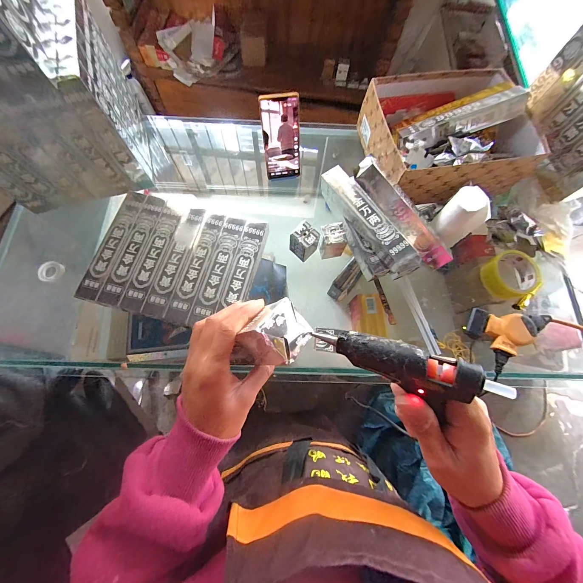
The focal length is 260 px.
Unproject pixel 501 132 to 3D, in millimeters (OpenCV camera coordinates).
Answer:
(461, -348, 575)

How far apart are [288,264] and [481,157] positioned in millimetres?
496

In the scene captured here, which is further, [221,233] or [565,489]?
[565,489]

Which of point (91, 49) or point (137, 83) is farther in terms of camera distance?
point (137, 83)

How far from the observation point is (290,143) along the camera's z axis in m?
0.531

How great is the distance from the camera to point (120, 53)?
1.193 metres

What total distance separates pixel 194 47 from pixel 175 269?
1.258m

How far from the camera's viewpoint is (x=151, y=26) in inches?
45.95

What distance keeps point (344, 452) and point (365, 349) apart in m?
0.304

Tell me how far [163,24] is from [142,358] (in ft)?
4.987

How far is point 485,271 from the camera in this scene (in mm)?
525

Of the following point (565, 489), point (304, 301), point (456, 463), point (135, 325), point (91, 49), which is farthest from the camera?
point (565, 489)

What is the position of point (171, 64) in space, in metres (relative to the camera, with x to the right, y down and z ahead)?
(-0.536, -1.013, 1.172)

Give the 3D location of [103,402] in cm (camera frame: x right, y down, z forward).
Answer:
(-54.9, 32.3, 76.6)

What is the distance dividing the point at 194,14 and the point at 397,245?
160.5cm

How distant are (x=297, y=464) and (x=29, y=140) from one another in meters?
0.636

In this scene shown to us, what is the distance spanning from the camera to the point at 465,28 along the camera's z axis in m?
1.020

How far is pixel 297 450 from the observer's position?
1.201 feet

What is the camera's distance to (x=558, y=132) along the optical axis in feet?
1.775

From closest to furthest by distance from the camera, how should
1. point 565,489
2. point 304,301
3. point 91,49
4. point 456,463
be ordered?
point 456,463, point 91,49, point 304,301, point 565,489

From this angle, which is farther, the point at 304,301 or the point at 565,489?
the point at 565,489

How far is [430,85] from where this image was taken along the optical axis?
557 millimetres

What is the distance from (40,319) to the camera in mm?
1371
